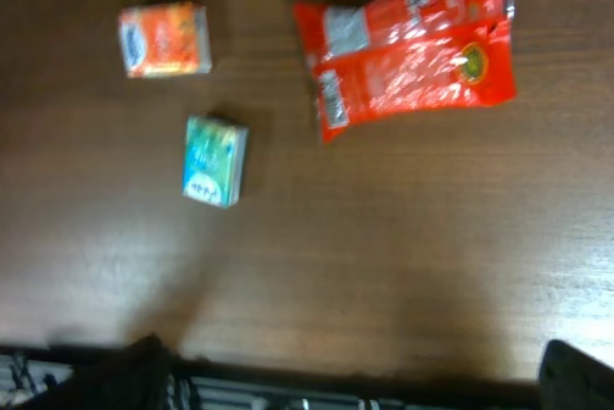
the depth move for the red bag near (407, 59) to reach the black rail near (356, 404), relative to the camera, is farther
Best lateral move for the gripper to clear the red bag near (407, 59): left.
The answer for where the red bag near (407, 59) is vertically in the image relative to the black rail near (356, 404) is up.
